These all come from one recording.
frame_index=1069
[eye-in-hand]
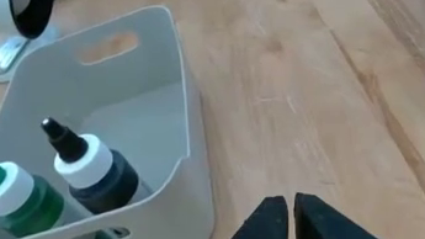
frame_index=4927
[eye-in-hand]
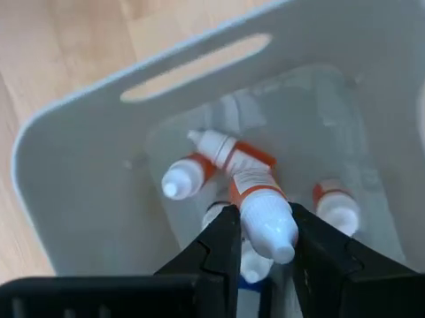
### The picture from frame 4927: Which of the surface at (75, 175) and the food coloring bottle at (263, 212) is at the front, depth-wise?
That would be the food coloring bottle at (263, 212).

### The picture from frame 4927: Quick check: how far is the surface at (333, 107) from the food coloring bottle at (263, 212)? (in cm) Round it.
My estimate is 9 centimeters.

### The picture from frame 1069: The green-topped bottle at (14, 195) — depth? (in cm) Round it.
Its depth is about 23 centimeters.

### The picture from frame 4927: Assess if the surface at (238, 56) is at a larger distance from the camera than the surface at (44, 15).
No.

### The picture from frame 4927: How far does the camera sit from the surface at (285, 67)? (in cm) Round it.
Close to 15 centimeters.

